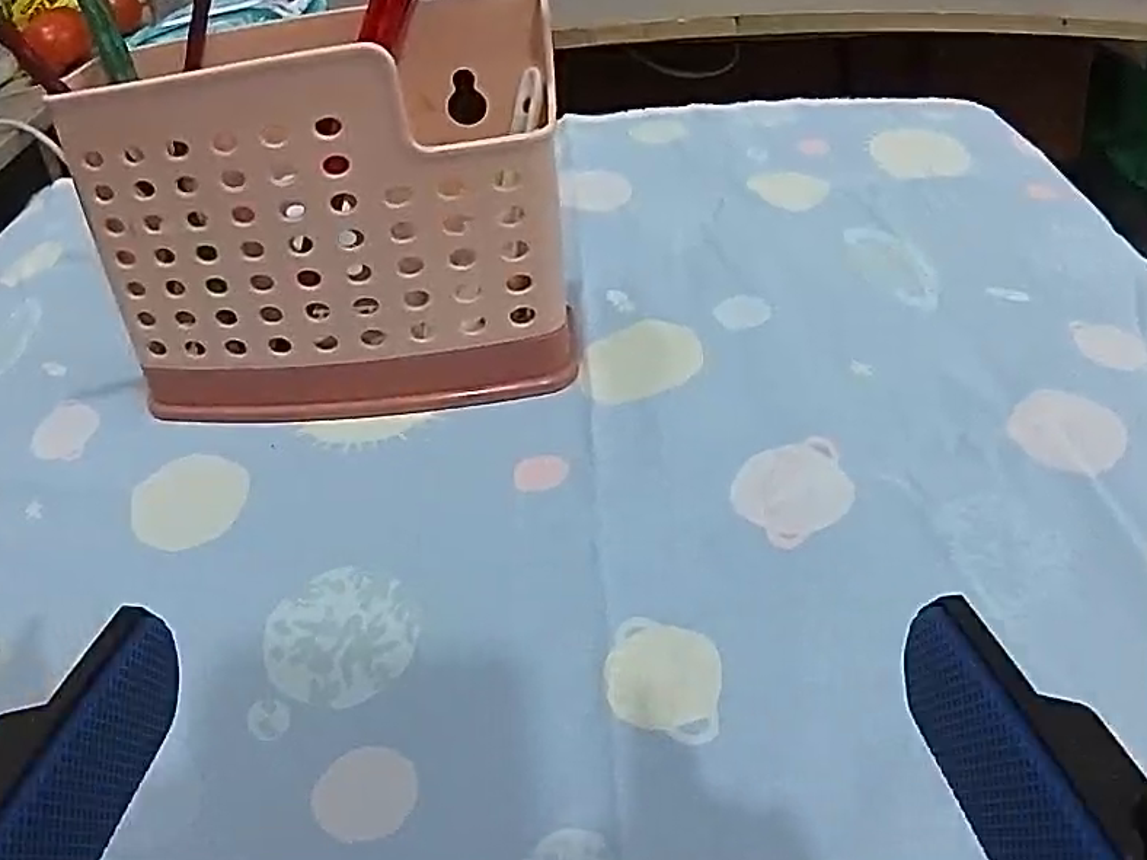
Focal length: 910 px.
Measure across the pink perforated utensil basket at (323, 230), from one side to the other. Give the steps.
True size ≈ 15.9 cm
Opposite edges: (294, 19), (347, 416)
Size in pixels = sqrt((347 - 294)^2 + (416 - 19)^2) = 401 px
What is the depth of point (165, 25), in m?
0.741
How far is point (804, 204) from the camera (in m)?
0.448
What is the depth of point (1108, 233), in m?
0.407
